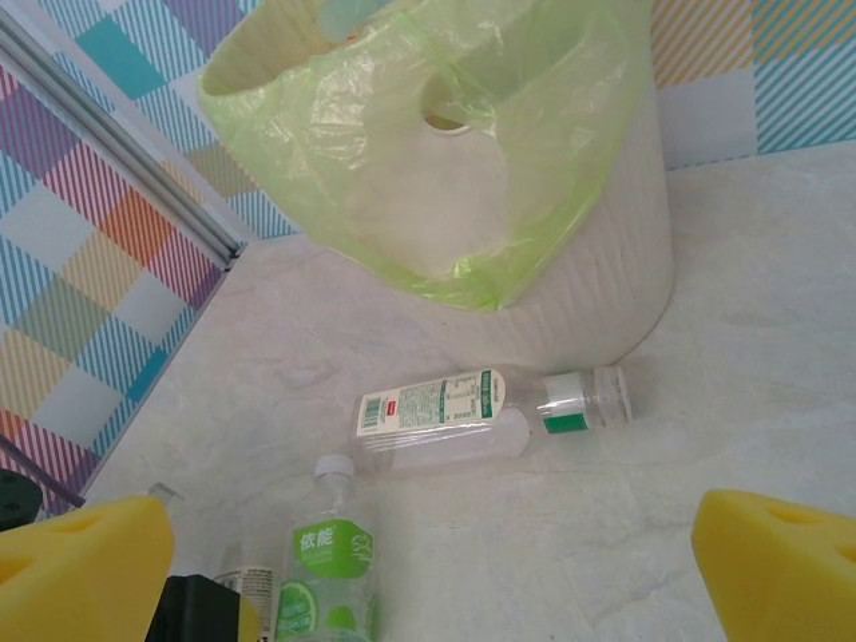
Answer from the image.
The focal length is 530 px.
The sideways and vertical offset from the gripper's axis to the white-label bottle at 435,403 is 0.7 centimeters right and 15.0 centimeters down.
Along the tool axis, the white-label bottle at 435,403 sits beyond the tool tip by 25.1 centimeters.
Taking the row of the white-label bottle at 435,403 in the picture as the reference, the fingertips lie below it.
